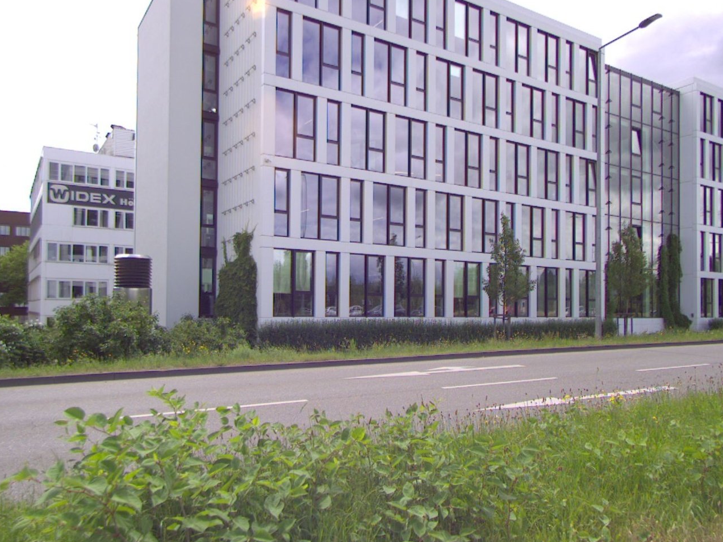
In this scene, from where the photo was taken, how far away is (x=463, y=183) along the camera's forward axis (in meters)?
31.7

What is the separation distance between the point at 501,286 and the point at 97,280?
139 ft

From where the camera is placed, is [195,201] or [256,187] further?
[195,201]

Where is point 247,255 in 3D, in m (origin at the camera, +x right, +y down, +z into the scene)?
(-5.24, -0.66, 25.31)

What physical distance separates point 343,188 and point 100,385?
765 inches

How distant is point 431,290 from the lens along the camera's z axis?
30125mm

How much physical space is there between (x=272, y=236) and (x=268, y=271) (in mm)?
1485

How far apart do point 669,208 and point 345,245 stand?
32.3 meters

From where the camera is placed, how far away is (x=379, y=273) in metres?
28.4

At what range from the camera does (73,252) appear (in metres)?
61.8

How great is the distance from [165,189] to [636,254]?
25.4 metres

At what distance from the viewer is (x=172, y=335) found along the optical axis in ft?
59.5

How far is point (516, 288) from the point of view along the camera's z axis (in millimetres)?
26809

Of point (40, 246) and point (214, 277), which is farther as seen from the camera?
point (40, 246)

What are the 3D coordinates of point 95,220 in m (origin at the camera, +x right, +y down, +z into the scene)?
(-26.08, -4.76, 53.35)

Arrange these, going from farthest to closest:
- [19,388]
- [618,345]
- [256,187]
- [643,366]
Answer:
[256,187] → [618,345] → [643,366] → [19,388]

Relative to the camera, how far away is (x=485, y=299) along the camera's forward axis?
32.4 m

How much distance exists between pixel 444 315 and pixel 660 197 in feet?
89.4

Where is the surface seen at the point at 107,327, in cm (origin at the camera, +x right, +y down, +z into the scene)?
(-759, 160, 1613)

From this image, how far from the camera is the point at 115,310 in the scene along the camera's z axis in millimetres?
16864

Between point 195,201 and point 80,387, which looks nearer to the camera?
point 80,387

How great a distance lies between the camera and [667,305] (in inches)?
1776

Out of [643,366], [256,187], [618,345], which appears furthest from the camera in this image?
[256,187]
